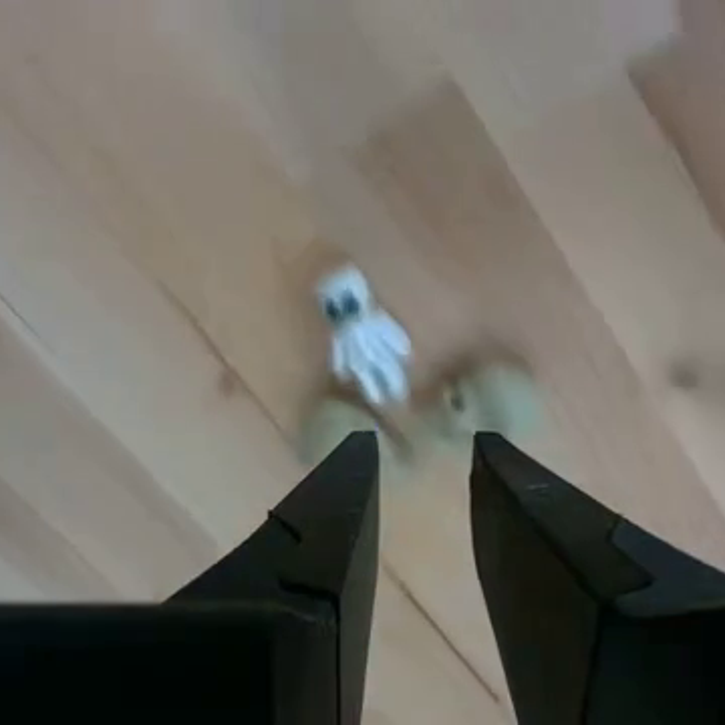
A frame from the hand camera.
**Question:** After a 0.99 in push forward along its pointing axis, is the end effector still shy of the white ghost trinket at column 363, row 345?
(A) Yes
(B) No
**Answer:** (A) Yes

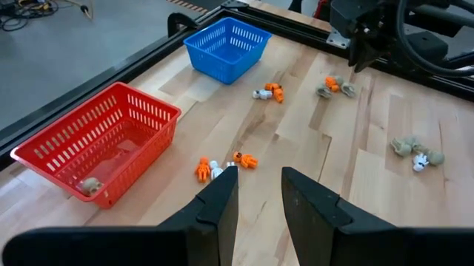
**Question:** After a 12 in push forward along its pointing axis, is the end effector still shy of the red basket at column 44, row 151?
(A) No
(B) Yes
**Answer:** (A) No

